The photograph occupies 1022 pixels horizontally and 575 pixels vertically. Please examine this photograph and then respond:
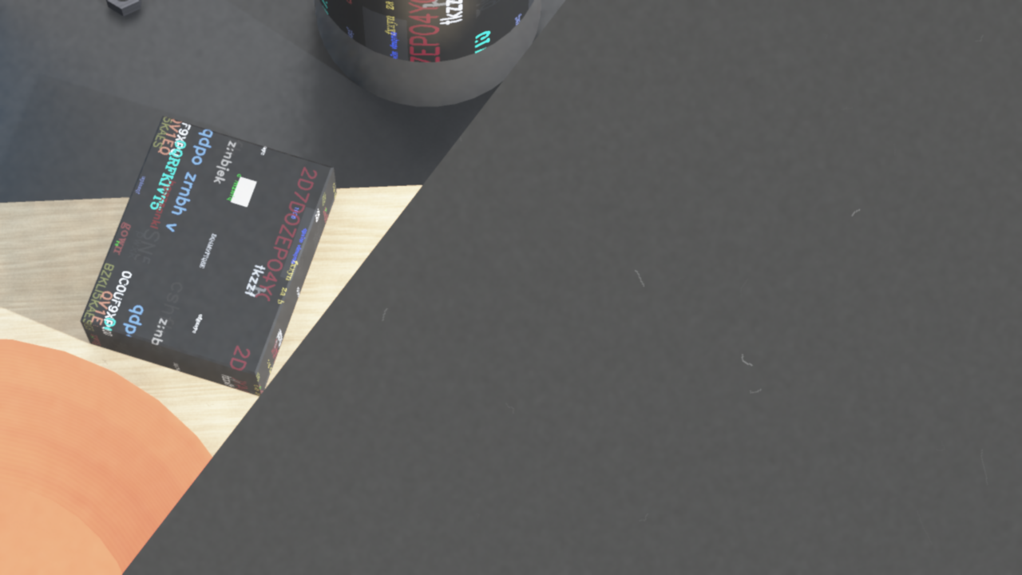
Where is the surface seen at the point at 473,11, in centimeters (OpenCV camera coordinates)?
(-1.3, -9.8, 86.2)

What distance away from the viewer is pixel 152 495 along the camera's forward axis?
86.3cm

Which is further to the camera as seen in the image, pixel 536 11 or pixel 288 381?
pixel 536 11

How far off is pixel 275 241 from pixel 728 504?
53.8cm

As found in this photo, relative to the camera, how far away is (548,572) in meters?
0.35

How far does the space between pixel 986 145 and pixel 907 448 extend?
52 mm

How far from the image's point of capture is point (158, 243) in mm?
881

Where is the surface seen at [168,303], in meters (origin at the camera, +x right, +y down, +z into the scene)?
(-0.123, 0.006, 0.873)

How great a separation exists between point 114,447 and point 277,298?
7.9cm

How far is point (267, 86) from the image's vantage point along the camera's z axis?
0.93m

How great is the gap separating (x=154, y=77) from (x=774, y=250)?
592 millimetres

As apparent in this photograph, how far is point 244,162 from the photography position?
89.2cm

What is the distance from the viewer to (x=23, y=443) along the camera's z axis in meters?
0.87

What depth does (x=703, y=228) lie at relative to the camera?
1.228 ft

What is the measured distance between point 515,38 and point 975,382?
0.56 meters

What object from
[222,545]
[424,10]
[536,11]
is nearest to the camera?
[222,545]

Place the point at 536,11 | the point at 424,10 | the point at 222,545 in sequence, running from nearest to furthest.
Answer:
the point at 222,545 → the point at 424,10 → the point at 536,11

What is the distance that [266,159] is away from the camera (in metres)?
0.89

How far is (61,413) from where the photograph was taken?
0.87 m

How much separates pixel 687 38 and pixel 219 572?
112mm

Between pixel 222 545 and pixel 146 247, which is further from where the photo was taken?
pixel 146 247

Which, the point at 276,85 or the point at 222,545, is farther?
the point at 276,85

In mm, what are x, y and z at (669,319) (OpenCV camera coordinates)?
(24, 5, 369)
